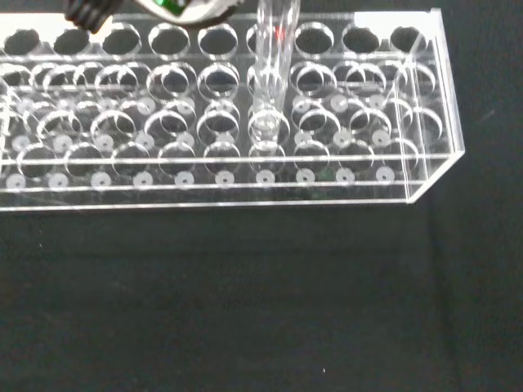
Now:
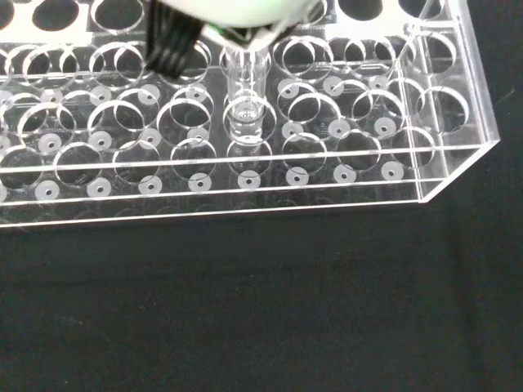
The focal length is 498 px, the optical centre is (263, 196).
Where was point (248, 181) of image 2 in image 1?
[265, 179]
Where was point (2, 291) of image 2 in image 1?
[61, 259]
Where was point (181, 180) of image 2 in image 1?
[210, 176]
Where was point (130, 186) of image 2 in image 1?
[167, 179]
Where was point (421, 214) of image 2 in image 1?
[408, 213]
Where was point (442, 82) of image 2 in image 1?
[425, 103]
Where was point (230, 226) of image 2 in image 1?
[248, 215]
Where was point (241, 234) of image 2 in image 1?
[257, 222]
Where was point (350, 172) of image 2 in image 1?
[349, 175]
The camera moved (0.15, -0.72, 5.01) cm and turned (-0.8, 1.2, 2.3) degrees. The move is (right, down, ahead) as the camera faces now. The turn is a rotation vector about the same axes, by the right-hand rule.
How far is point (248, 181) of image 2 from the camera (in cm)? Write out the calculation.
Same point in image 1: (265, 179)
Lens distortion: small
Without the rotation = (265, 179) rotated by (0.8, -1.2, -2.3) degrees = (254, 172)
Parallax in y = 172 - 181 = -9 px, too small to triangulate
Depth ≈ 24.3 cm
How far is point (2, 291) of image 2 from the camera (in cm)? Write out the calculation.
Same point in image 1: (61, 259)
Lens distortion: small
Without the rotation = (61, 259) rotated by (0.8, -1.2, -2.3) degrees = (52, 261)
Parallax in x = 52 - 2 = 50 px
Pixels from centre = 52 - 263 = -211 px
Depth = (focal length * move right - pixels from centre * move ahead) / parallax = (498 * 0.15 - (-211) * 5.01) / 50 = (74.7 - (-1057.11)) / 50 = 1131.81 / 50 = 22.6 cm
